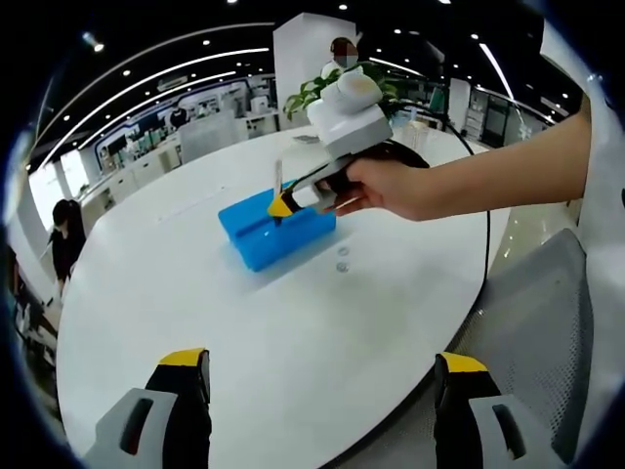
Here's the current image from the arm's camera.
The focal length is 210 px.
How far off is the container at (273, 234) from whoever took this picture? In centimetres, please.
26.5 centimetres.
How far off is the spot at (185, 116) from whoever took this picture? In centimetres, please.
333.7 centimetres.
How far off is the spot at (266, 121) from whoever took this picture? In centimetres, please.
325.3 centimetres.
